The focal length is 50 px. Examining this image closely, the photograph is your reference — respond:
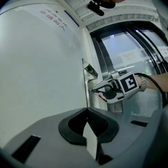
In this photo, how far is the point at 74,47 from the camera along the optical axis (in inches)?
9.12

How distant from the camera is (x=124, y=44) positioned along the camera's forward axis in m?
0.56

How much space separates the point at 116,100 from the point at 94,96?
15.8cm

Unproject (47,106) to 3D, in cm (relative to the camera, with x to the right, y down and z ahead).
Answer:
(-7.8, 4.8, 8.8)

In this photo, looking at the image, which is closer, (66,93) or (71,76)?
(66,93)

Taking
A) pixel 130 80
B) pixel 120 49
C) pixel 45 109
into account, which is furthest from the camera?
pixel 120 49

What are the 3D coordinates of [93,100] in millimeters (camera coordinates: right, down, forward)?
(56, 97, 277)

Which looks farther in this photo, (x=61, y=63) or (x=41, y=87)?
(x=61, y=63)

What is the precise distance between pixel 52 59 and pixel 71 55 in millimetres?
106

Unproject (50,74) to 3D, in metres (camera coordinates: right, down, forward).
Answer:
(-0.084, -0.023, 0.111)

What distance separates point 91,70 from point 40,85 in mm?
160

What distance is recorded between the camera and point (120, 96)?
13.5cm

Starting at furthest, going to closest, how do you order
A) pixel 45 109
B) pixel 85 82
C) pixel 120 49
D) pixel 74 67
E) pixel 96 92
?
pixel 120 49, pixel 85 82, pixel 96 92, pixel 74 67, pixel 45 109

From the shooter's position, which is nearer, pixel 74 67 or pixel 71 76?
pixel 71 76

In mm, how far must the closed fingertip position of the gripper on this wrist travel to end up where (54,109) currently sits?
82

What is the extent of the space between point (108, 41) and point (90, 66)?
1.10 metres

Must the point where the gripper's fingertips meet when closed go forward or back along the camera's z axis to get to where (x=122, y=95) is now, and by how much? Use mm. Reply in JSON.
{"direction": "forward", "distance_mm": 20}

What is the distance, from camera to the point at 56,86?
0.394ft

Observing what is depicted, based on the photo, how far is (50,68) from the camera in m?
0.11

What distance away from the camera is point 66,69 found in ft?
0.53

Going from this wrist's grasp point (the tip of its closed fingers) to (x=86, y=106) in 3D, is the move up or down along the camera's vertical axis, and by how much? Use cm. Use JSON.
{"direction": "down", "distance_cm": 5.2}

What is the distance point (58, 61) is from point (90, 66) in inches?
4.15

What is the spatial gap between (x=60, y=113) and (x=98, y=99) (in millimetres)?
232

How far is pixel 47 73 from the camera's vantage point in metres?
0.10

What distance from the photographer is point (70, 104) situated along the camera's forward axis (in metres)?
0.15

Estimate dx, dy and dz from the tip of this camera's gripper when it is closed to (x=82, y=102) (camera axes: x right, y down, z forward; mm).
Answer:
(-18, 24, 90)

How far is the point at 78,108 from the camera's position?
0.555 ft
